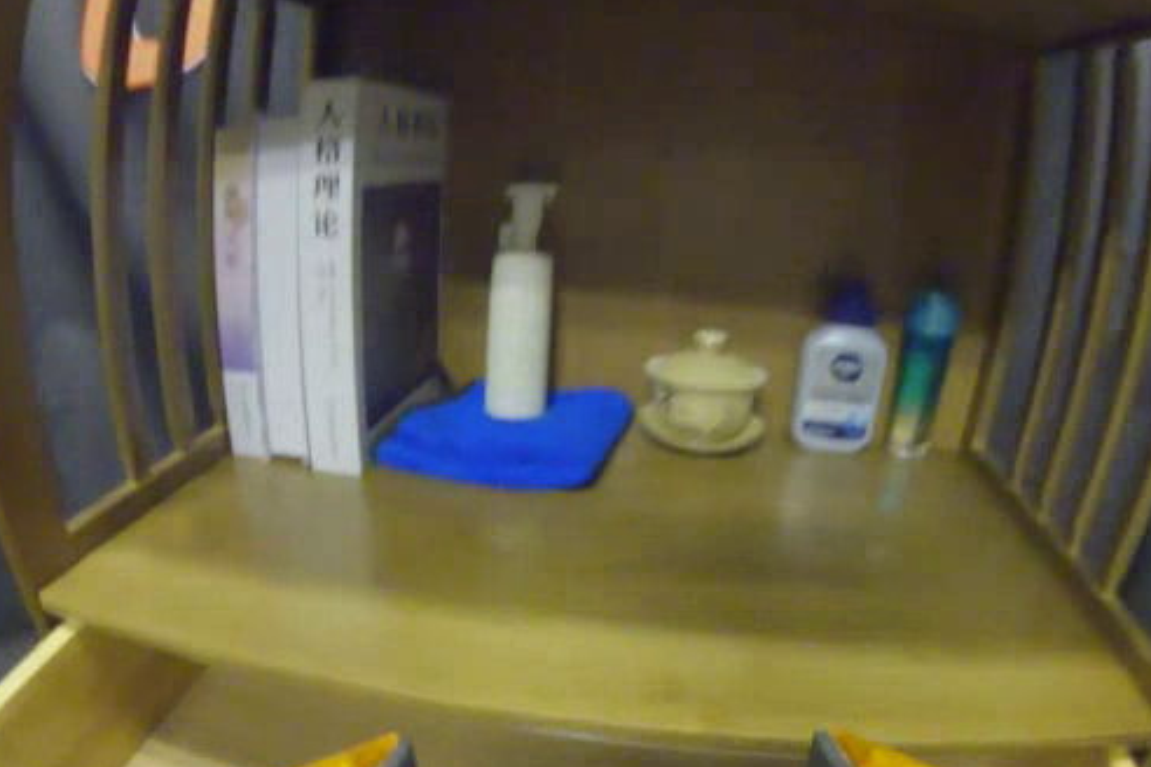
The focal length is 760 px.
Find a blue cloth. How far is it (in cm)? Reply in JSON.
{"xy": [452, 445], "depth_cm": 46.4}
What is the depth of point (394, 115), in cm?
40.4
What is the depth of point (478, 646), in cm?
30.2
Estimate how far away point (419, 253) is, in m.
0.501
